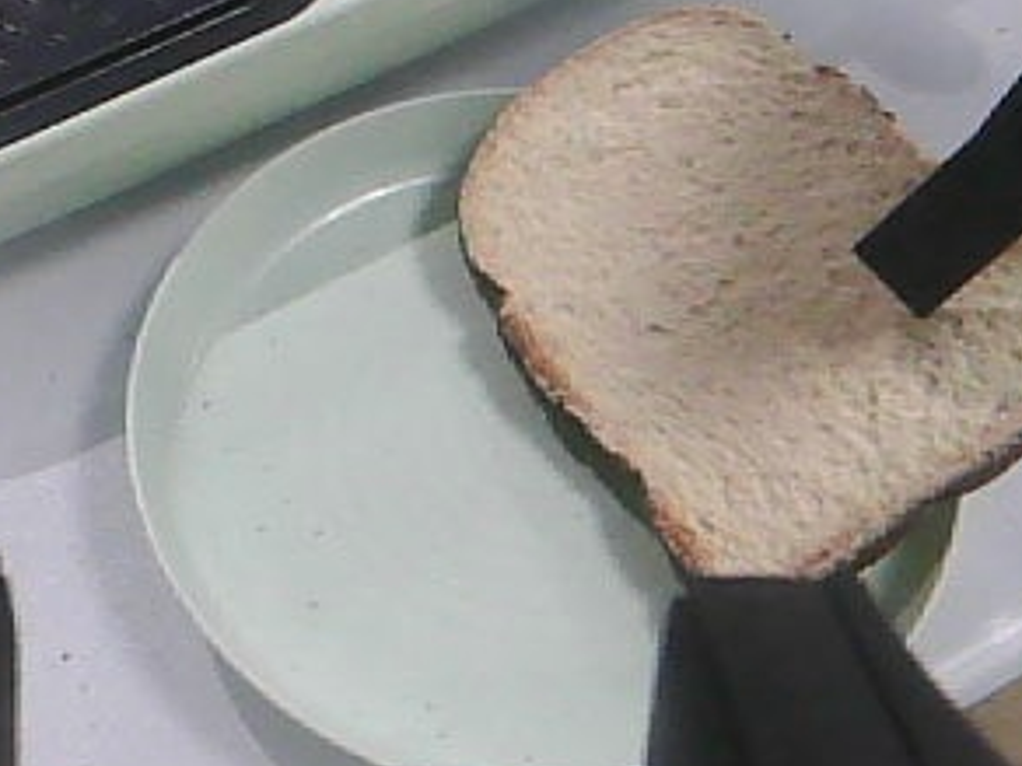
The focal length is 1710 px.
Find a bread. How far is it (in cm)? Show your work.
Location: (670, 204)
Edges: (593, 51), (951, 494)
Apparent span = √((951 - 593)² + (494 - 51)²) = 570 px
Real span ≈ 13.5 cm
Depth = focal length × real span / apparent span = 1710 × 13.5 / 570 = 40.5 cm
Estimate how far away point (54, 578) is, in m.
0.384
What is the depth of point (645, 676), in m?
0.365
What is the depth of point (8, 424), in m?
0.407
